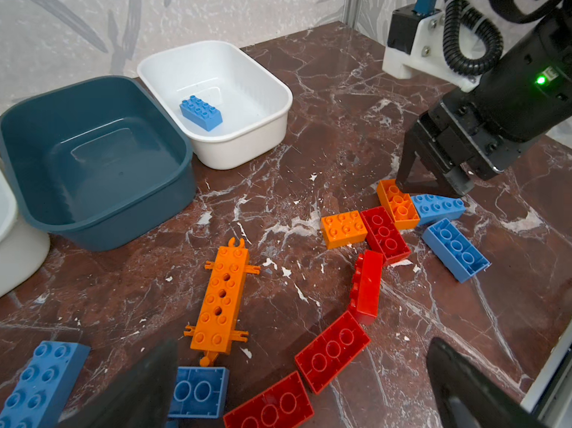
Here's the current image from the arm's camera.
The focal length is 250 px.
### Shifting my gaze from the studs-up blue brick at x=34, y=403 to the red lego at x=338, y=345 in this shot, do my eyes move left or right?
Right.

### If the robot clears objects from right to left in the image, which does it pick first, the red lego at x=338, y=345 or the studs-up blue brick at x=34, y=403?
The red lego.

